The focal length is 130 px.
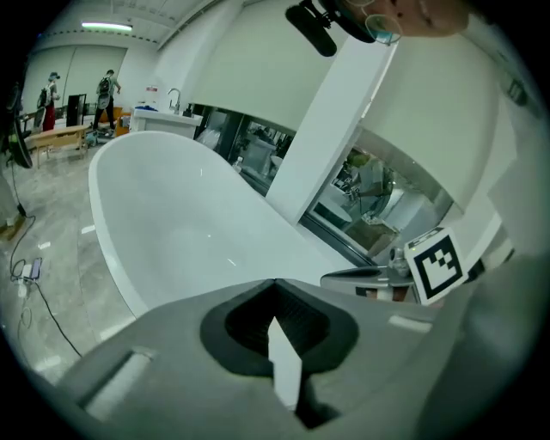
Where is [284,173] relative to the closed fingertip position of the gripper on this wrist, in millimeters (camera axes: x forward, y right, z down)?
(511, 33, -277)

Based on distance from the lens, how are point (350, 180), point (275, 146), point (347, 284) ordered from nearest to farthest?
1. point (347, 284)
2. point (350, 180)
3. point (275, 146)

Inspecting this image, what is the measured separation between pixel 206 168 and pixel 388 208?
127.1cm

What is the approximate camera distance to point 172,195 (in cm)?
68.0

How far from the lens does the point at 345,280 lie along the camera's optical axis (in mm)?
158

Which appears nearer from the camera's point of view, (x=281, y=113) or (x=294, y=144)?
(x=294, y=144)

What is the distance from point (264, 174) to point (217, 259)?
0.93 metres

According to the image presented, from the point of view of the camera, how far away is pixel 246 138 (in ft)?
3.85

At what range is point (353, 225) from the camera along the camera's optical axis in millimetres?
943

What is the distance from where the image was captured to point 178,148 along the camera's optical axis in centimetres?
63.3

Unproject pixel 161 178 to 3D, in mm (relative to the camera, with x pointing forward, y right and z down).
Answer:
(600, -674, -236)

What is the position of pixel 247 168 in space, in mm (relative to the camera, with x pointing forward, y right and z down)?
(1264, -284, -507)

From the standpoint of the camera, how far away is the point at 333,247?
2.815 feet

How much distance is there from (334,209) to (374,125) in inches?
25.92

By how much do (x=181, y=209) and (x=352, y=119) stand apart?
1.05m

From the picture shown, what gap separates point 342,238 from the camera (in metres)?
0.91

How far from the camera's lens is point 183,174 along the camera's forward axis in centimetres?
69.0

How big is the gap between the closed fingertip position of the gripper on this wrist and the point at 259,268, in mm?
648

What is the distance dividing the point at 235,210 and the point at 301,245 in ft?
1.36

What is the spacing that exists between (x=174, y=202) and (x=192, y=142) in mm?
406

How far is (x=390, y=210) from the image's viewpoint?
2.471ft

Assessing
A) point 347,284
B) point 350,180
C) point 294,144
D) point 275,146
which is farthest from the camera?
point 275,146

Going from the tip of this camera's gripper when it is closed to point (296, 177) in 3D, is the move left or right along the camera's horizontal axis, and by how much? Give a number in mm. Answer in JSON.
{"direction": "right", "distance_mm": 89}

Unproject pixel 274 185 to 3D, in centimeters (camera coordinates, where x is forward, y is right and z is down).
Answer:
(66.3, -0.6, -17.3)

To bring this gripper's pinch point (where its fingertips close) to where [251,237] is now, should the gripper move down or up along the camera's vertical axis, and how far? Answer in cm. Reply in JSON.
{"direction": "down", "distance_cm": 5.5}

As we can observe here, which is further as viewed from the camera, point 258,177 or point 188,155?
point 258,177

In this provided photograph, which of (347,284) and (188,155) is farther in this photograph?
(188,155)
